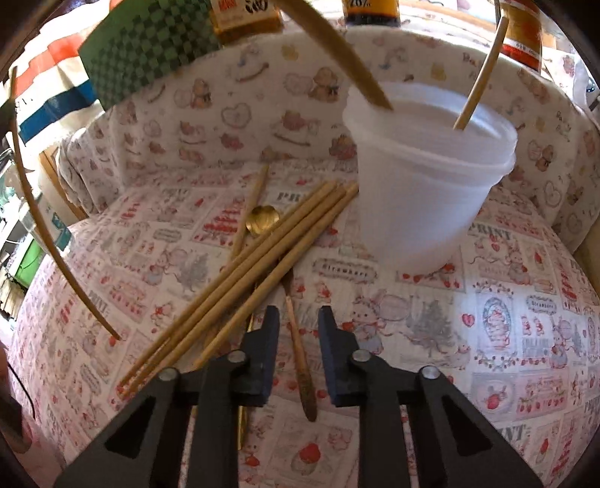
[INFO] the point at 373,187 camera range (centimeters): 11
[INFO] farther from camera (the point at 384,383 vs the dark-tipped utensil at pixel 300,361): dark-tipped utensil at pixel 300,361
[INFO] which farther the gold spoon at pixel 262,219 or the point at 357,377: gold spoon at pixel 262,219
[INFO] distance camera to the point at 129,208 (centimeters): 26
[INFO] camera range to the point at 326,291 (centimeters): 14
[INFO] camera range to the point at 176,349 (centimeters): 12
